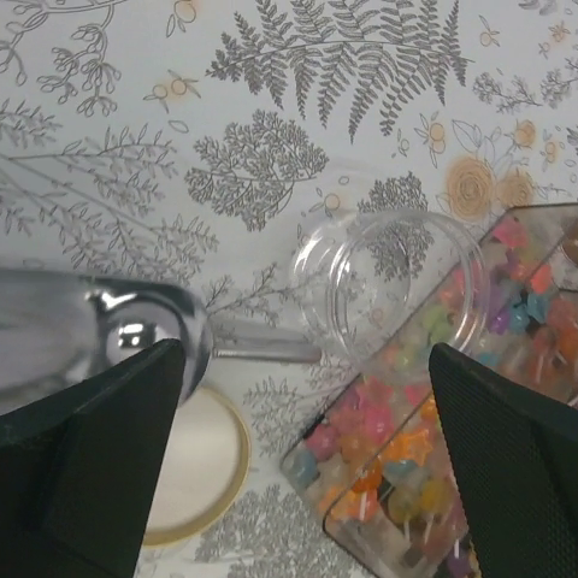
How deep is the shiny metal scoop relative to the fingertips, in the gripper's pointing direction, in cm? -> Approx. 3.4 cm.
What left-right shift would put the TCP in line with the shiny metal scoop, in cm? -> 12.6 cm to the left.
